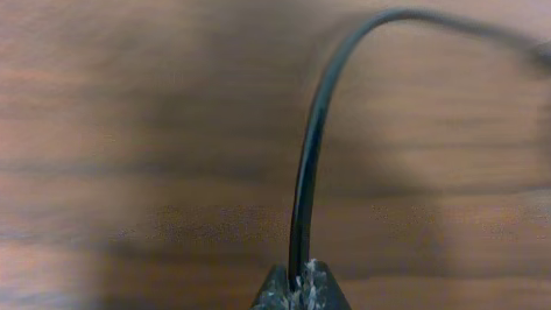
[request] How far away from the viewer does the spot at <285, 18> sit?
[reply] 0.158 meters
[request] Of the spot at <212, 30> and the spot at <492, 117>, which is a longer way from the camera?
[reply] The spot at <492, 117>
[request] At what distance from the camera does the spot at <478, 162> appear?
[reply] 0.162 meters
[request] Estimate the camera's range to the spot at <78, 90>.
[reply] 0.126 meters
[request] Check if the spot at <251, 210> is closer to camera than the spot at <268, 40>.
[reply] Yes
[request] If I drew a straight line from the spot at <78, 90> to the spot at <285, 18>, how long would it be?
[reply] 0.083 meters
